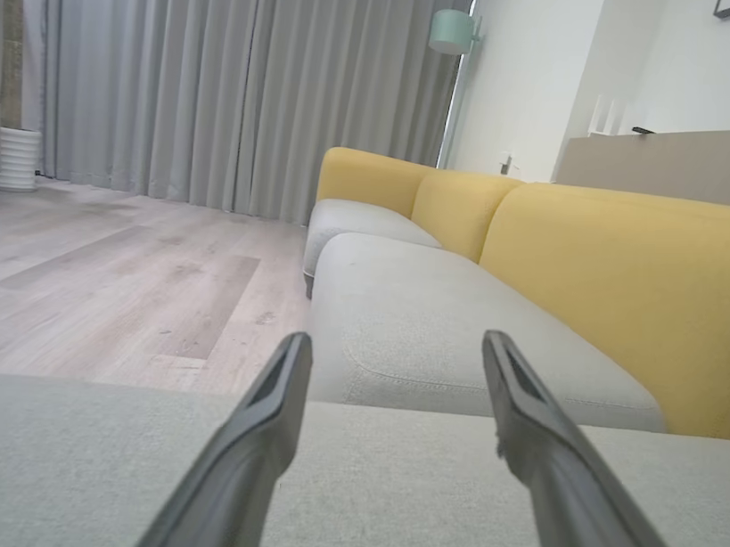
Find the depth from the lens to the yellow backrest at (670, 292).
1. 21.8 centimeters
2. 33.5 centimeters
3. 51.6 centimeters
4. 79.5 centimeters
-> 4
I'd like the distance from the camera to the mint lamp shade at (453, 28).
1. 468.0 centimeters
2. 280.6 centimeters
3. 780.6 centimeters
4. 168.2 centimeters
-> 2
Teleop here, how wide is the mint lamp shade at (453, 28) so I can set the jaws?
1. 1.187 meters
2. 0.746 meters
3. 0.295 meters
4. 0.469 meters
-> 3
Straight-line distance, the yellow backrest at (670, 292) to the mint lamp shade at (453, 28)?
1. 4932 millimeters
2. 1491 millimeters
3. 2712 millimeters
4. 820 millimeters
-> 3
